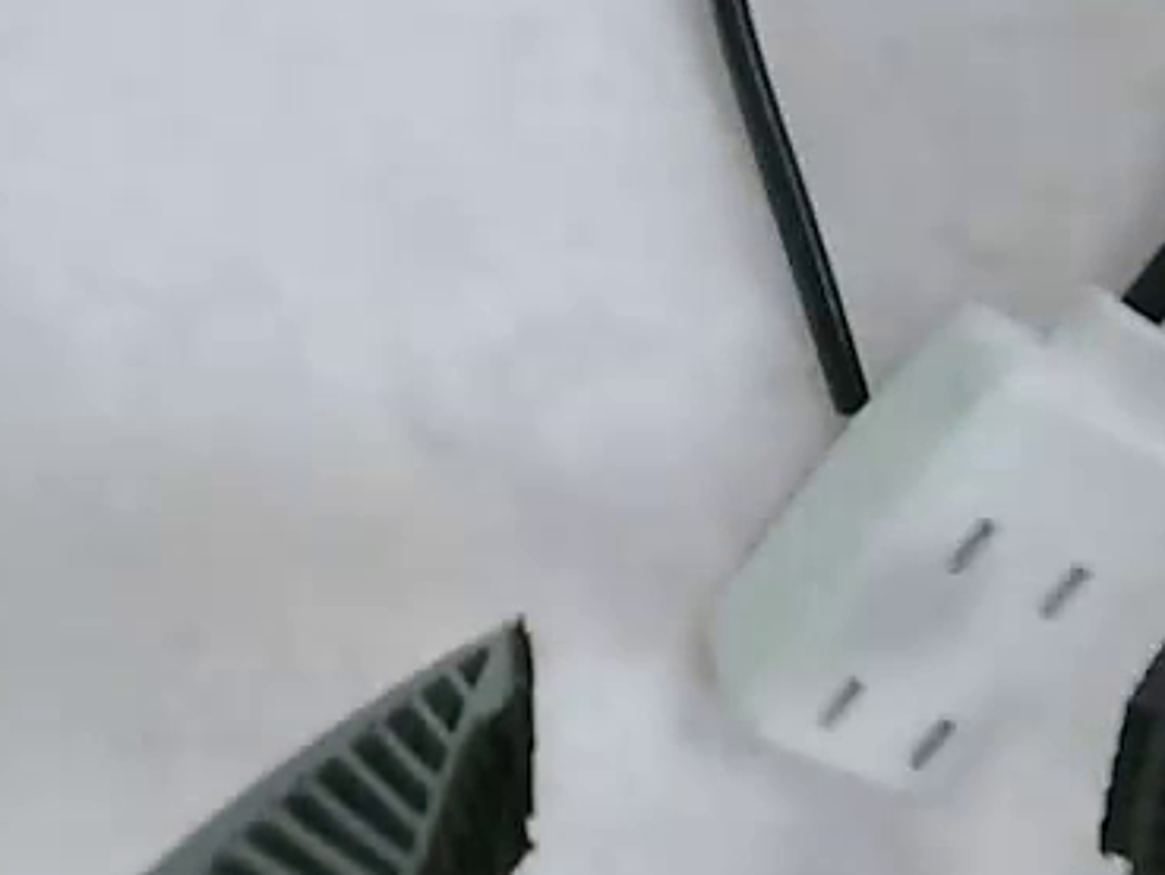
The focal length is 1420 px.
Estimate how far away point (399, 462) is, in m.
0.155
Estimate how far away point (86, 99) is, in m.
0.141
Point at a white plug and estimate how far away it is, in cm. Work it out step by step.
Position in the image: (1062, 434)
Edges: (798, 749), (1139, 319)
Apparent size = √((1139 - 798)² + (749 - 319)²) = 549 px
True size ≈ 5.8 cm
Depth = focal length · true size / apparent size = 1420 · 5.8 / 549 = 15.0 cm
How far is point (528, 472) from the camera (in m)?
0.155
